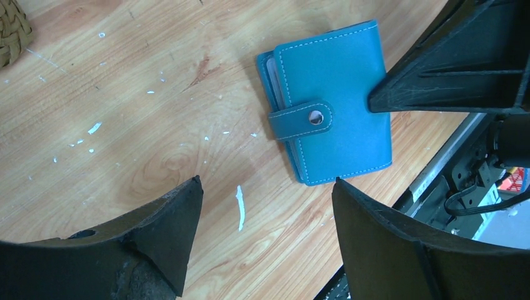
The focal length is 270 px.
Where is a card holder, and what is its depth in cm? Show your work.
Pixel: (322, 70)
Edge pixels: (269, 118), (367, 97)
Span in pixels = √((367 − 269)² + (118 − 97)²) = 100 px
Physical span ≈ 6.7 cm
Depth = focal length × physical span ÷ span in pixels = 270 × 6.7 ÷ 100 = 18.1 cm
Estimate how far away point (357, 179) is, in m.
0.25
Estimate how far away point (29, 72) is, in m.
0.14
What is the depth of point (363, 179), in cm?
24.9
